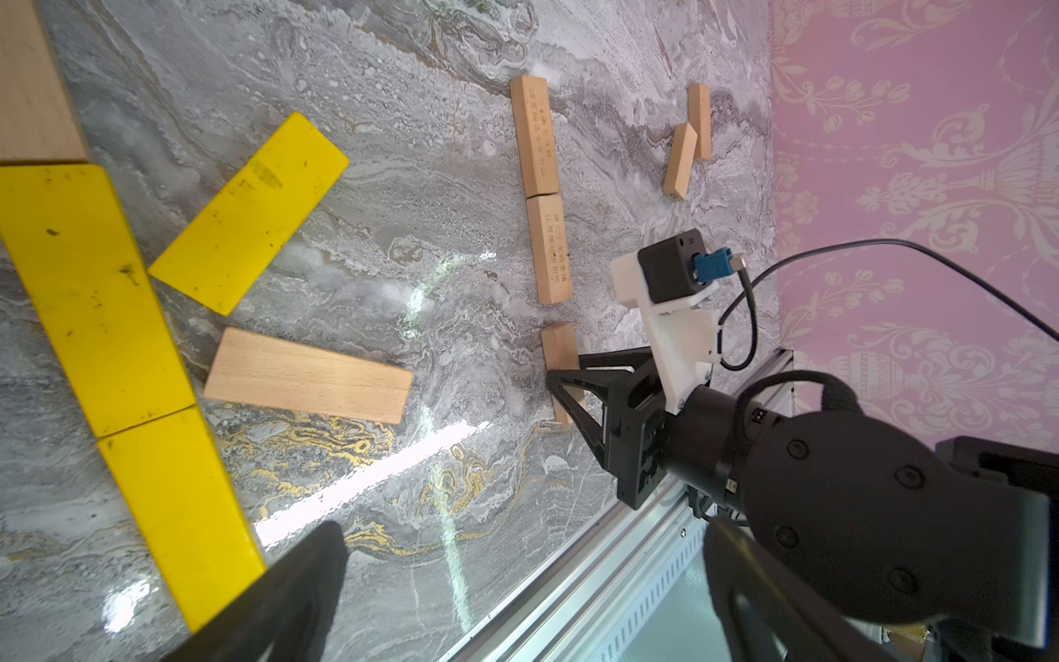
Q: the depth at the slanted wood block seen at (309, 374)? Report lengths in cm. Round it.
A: 18 centimeters.
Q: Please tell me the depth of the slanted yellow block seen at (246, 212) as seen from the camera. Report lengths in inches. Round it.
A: 6 inches.
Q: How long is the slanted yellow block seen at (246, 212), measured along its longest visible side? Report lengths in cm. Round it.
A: 9 centimeters.
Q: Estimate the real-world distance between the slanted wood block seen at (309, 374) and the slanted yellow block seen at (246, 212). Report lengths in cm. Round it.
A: 7 centimeters.
